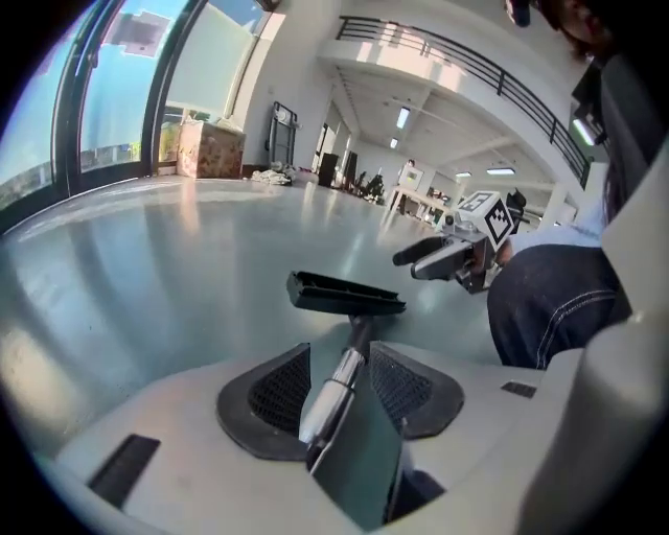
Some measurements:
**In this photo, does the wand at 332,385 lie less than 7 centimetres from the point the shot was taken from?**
no

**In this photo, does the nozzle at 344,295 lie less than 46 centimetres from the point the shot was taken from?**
yes

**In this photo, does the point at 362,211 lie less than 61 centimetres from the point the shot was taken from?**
no

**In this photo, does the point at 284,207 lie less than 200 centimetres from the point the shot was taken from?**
yes

